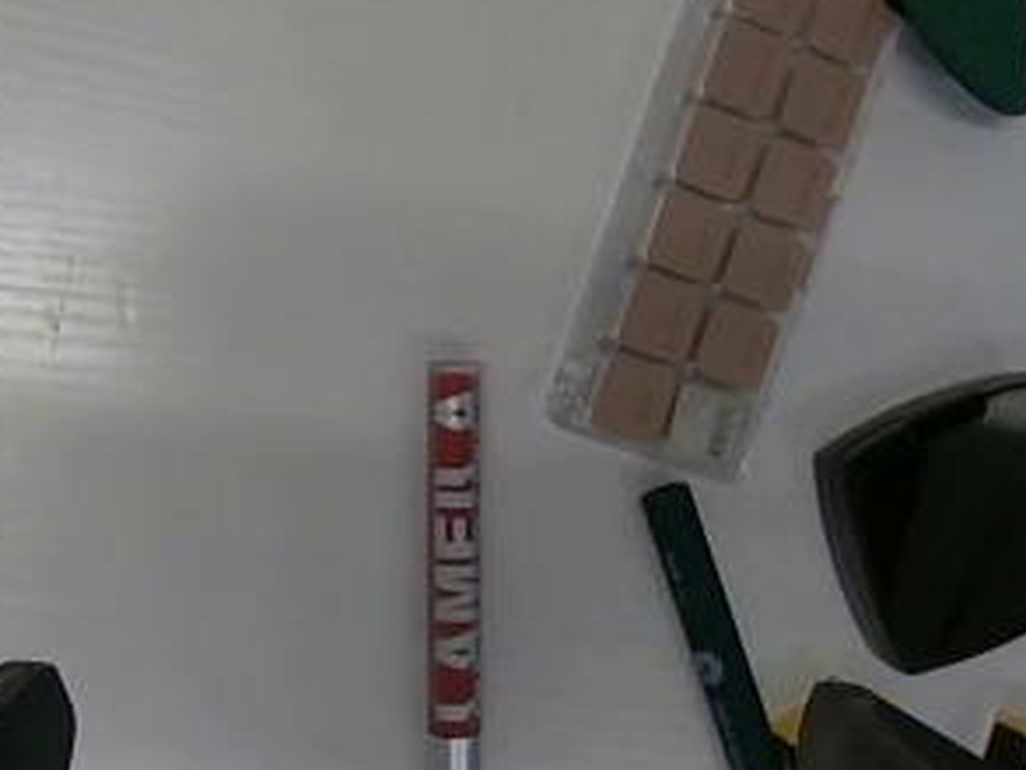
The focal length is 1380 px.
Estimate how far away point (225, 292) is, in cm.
32.3
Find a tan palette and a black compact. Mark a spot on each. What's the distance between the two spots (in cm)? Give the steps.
Tan palette: at (765, 89), depth ≈ 33.1 cm
Black compact: at (957, 502), depth ≈ 35.2 cm
Gap across the image ≈ 11.3 cm
Depth gap = 35.2 − 33.1 = 2.1 cm
Straight-line distance = √(gap across the image² + depth gap²) = √(11.3² + 2.1²) = 11.5 cm
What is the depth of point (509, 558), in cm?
34.8
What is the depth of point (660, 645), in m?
0.36
